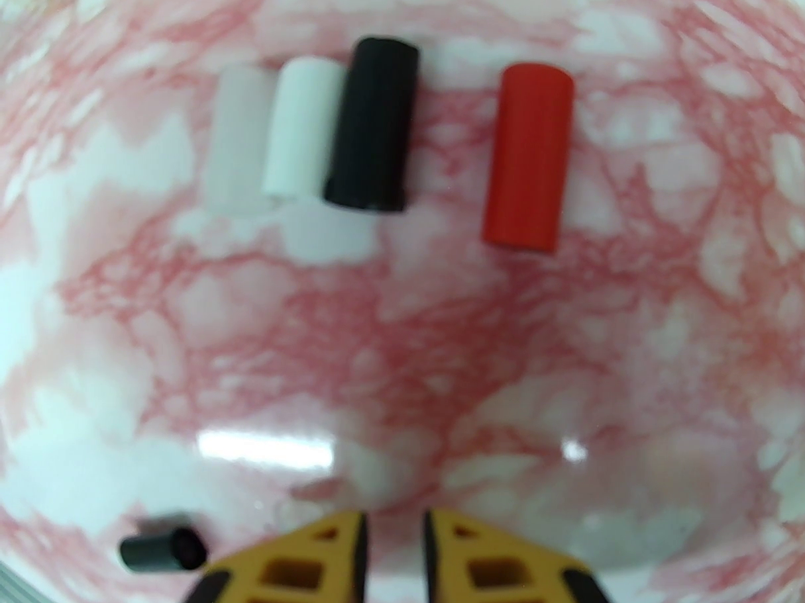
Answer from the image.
(1) What distance lies between the white cap seen at column 301, row 131 and the tips of the gripper? Round it.
Solution: 0.09 metres
(2) What distance lies between the smaller black cap seen at column 162, row 549 and the tips of the gripper? Round it.
Solution: 0.08 metres
(3) What distance lies between the paler cap seen at column 236, row 139 and the tips of the gripper? Round it.
Solution: 0.10 metres
(4) What distance lies between the red cap seen at column 527, row 157 and the tips of the gripper? Round it.
Solution: 0.08 metres
